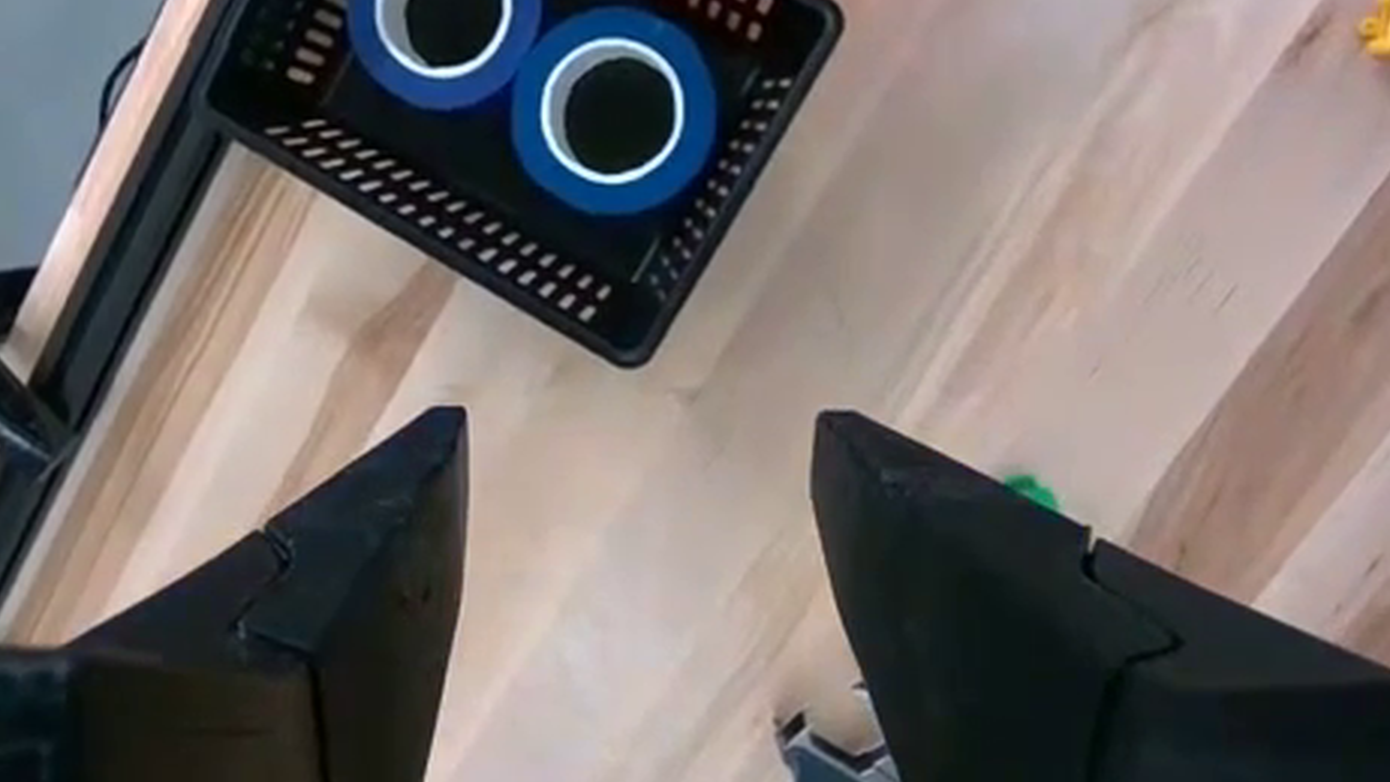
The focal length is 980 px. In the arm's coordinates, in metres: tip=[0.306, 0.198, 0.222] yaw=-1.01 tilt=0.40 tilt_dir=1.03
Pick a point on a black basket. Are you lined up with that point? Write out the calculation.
Black basket: at (485, 248)
Where the gripper would land: (712, 367)
Offset right in the image ~ -0.065 m
Offset up in the image ~ 0.038 m
Image right, in the arm's axes = (cos(yaw), sin(yaw)) = (cos(-1.01), sin(-1.01)) = (0.532, -0.847)
Image up, in the arm's axes = (-sin(yaw), cos(yaw)) = (0.847, 0.532)
Move = offset right * image right + offset up * image up = -0.065 * (0.532, -0.847) + 0.038 * (0.847, 0.532) = (-0.002, 0.075) m
New position = tip + move = (0.306, 0.198) + (-0.002, 0.075) = (0.304, 0.273) m
Length of the move = sqrt((-0.002)**2 + 0.075**2) = 0.075 m
Lined up (within 0.02 m)? 0.075 >= 0.02, so no
